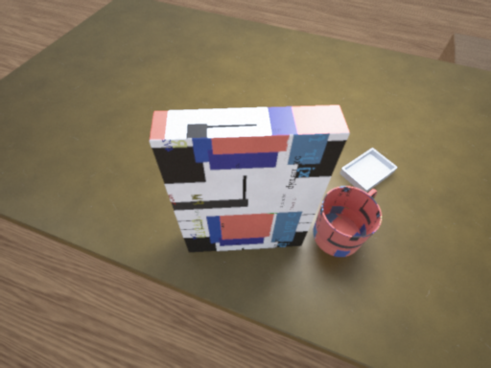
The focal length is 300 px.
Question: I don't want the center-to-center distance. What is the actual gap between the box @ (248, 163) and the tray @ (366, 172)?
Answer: 13.7 cm.

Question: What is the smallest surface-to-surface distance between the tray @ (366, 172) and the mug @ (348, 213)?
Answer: 3.3 cm.

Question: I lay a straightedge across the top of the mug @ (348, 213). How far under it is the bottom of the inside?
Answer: 7.4 cm.

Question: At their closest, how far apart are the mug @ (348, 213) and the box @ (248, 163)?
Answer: 1.9 cm.

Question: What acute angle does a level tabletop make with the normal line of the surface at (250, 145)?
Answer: 0 degrees.

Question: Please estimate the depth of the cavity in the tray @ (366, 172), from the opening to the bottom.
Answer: 1.4 cm.

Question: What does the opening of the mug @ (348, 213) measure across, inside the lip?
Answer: 8.1 cm.

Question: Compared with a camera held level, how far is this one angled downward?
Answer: 55 degrees.

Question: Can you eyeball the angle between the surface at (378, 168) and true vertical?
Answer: 89 degrees.

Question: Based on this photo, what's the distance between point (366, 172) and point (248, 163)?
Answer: 34.7 cm.

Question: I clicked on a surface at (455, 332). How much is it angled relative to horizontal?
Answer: 0 degrees.

